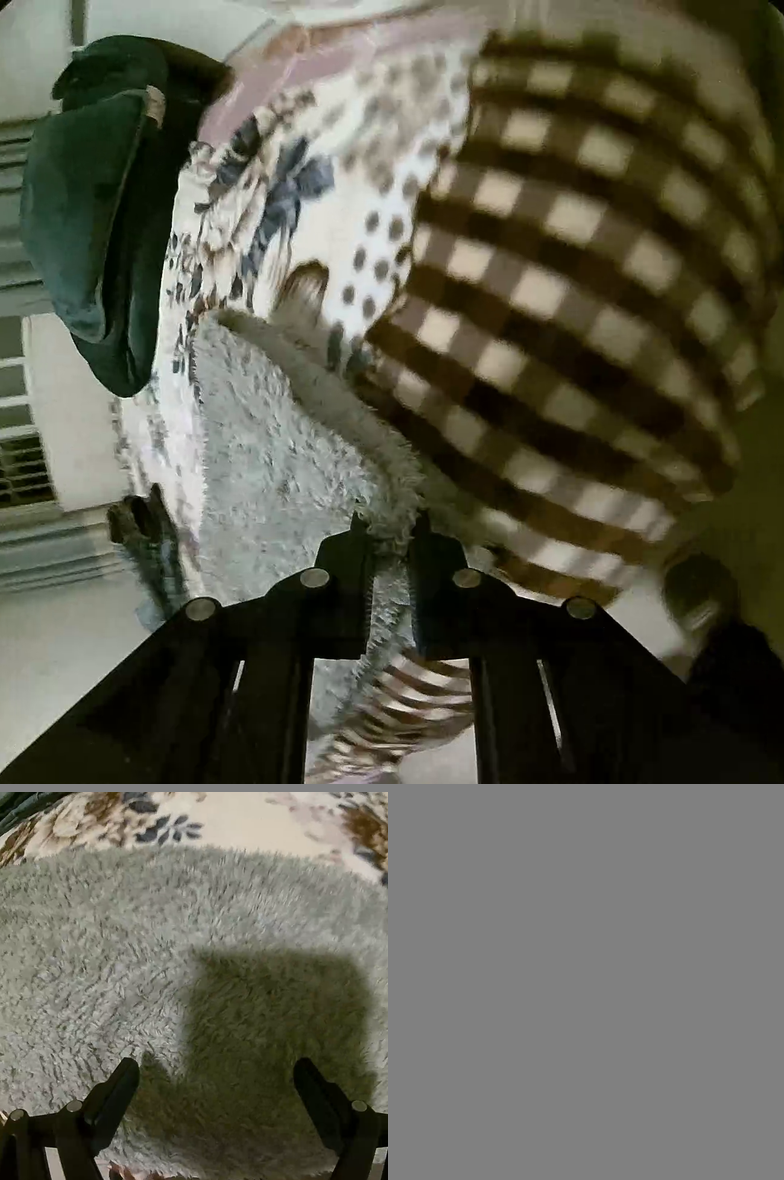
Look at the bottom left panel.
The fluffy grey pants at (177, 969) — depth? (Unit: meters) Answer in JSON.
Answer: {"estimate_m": 0.13}
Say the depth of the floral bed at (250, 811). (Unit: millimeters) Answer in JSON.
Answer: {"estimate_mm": 153}
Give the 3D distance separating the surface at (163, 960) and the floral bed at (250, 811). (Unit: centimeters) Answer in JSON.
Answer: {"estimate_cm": 16}
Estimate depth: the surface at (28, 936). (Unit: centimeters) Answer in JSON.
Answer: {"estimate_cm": 14}
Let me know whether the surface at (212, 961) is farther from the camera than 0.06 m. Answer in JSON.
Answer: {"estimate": true}
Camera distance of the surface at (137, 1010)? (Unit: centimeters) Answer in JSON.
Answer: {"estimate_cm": 12}
